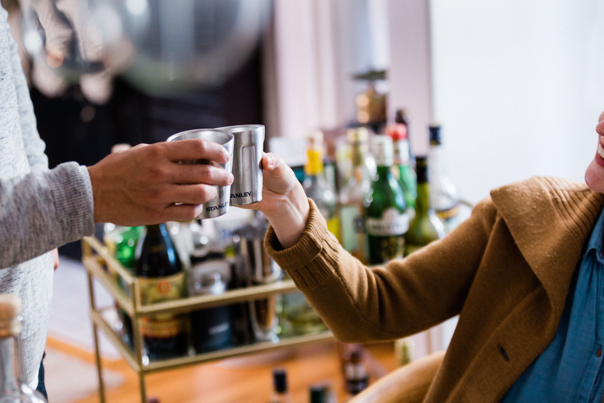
Q1. Q: distance between the yellow-green bottle near (319,183) and the small dark bottle near (159,290), in metres? Digits only.
A1. 0.46

Q2. The small dark bottle near (159,290) or the liquor bottle near (356,197): which one is nearer the camera?
A2. small dark bottle

Q3. Roughly how long would you say the liquor bottle near (356,197) is, in metres? Digits only.
A3. 0.30

